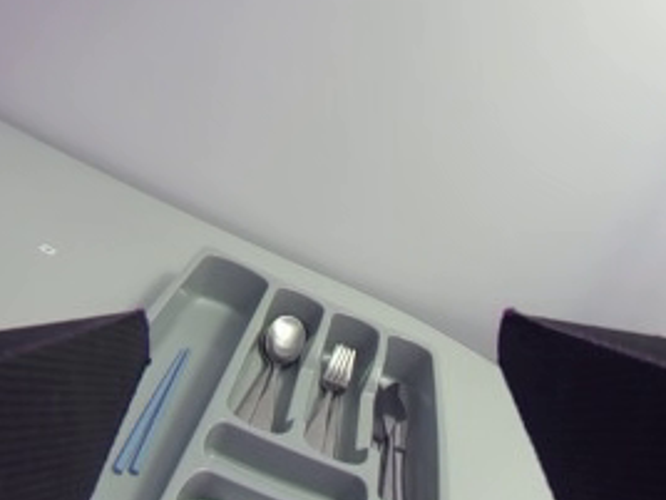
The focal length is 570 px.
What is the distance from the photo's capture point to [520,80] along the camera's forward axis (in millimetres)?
737

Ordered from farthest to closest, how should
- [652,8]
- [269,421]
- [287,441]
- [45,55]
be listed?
[45,55], [652,8], [269,421], [287,441]

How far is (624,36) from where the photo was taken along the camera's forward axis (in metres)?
0.701

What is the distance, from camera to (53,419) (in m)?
0.065

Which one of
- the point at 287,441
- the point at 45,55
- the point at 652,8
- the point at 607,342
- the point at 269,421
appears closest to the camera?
the point at 607,342

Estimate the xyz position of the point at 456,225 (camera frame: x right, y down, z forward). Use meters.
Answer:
(0.180, -0.035, 0.815)

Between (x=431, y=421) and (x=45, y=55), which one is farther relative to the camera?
(x=45, y=55)

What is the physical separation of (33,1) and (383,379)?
74.5 cm

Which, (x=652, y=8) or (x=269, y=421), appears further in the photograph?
(x=652, y=8)

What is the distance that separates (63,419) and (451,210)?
773mm

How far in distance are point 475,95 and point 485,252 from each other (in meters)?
0.234

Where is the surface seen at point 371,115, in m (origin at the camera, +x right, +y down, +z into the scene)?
(0.054, -0.185, 0.766)

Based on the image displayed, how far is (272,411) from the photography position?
0.497 metres

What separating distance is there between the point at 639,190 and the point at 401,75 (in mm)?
413

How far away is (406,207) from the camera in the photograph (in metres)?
0.811

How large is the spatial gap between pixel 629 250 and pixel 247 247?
594 millimetres

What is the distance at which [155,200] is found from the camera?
0.803 metres

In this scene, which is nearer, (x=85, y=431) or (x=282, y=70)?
(x=85, y=431)

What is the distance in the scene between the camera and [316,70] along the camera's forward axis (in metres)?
0.749

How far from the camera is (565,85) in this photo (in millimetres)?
734

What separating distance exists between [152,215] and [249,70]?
0.796 feet

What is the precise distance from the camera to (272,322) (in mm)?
601

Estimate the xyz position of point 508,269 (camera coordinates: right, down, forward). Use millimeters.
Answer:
(266, 34, 836)
